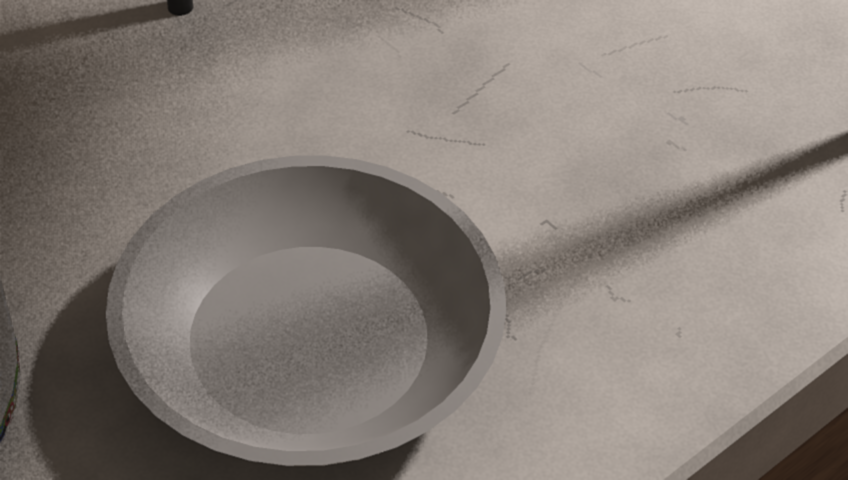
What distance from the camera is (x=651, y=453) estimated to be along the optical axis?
318 millimetres

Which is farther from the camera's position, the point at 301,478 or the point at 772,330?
the point at 772,330

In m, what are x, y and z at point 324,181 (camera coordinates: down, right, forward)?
(-0.012, -0.020, 0.344)

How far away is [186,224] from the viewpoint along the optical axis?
1.102 ft

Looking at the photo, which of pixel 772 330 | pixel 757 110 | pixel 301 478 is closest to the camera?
pixel 301 478

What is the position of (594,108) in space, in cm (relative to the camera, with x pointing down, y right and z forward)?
(-2.9, 3.8, 37.8)

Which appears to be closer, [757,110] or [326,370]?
[326,370]

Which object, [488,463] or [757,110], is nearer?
[488,463]

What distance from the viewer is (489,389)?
12.86 inches

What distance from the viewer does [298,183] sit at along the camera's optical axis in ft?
1.128

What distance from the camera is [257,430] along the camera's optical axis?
313mm

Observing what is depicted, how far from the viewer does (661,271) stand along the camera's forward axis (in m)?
0.347

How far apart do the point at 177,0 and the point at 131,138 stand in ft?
0.135

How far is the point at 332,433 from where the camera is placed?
313 millimetres

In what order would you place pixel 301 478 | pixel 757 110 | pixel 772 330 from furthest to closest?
1. pixel 757 110
2. pixel 772 330
3. pixel 301 478

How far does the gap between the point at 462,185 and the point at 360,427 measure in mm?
70

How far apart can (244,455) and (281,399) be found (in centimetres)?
2.4

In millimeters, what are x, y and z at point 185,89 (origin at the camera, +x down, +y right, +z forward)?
(-34, -53, 379)

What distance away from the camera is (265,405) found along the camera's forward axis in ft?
1.043

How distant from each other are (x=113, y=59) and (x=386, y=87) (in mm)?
63

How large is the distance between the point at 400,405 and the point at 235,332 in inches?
1.44

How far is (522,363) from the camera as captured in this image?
13.03 inches

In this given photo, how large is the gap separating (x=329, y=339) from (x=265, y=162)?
0.040m
